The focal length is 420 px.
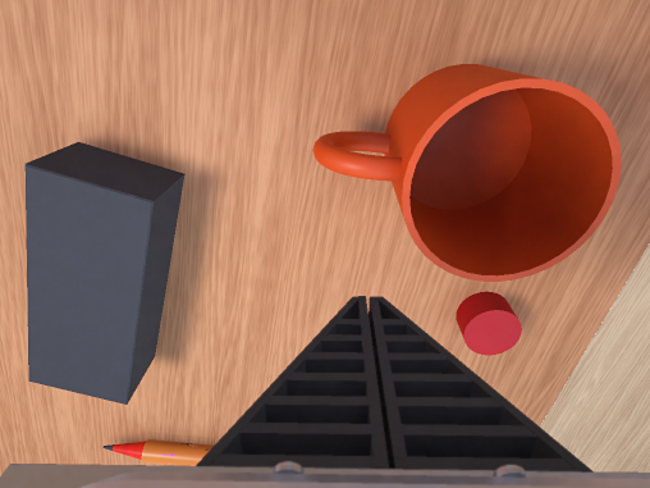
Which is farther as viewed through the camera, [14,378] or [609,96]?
[14,378]

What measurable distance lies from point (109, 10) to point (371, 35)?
13.0 cm

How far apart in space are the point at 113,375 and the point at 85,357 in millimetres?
19

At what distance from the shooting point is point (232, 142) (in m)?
0.235

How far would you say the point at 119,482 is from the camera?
0.059m

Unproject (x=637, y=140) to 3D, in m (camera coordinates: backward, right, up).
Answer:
(-0.226, 0.168, 0.056)

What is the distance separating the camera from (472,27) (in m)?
0.205

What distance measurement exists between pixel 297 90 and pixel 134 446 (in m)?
0.302

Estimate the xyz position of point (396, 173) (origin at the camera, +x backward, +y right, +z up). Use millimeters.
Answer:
(-169, 28, 28)

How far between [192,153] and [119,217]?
0.056 meters

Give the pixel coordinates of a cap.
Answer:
(488, 323)

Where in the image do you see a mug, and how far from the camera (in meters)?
(490, 169), 0.232 meters

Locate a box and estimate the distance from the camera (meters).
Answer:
(96, 268), 0.220 meters

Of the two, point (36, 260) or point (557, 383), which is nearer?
point (36, 260)

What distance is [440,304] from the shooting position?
278 millimetres

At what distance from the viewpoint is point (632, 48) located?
0.207 meters

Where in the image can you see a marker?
(163, 452)

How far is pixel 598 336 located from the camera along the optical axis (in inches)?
43.11

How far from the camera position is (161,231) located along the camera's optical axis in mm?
231

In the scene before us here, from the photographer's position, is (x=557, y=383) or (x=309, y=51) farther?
(x=557, y=383)

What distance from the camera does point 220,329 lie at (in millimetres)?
294
